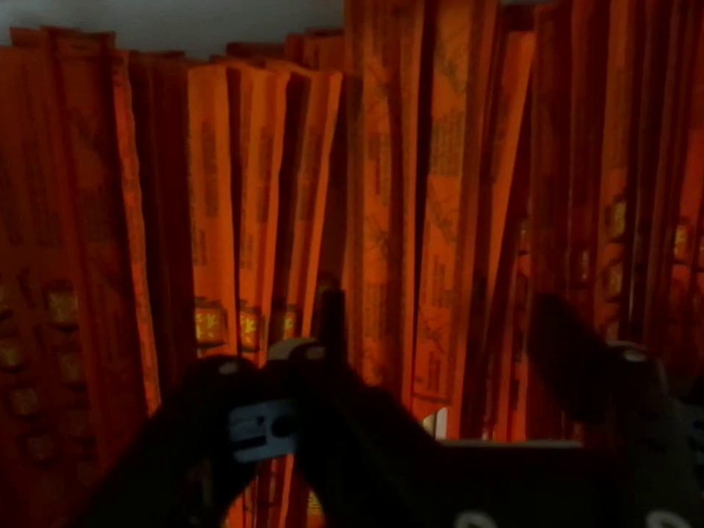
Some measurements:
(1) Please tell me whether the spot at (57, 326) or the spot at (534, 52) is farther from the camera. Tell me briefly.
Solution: The spot at (57, 326) is more distant.
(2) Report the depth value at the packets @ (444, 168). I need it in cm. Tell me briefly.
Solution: It's roughly 18.6 cm from the lens.
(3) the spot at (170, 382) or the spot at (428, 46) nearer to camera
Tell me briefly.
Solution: The spot at (428, 46) is the nearer one.
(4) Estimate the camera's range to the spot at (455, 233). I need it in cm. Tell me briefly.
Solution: 19.3 cm, roughly.
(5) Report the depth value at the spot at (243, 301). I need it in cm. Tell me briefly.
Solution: Looks like 19.4 cm.
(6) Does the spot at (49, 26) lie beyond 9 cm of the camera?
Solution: yes
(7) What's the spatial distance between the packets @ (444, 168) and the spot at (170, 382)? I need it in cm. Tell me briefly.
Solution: Close to 13.4 cm.
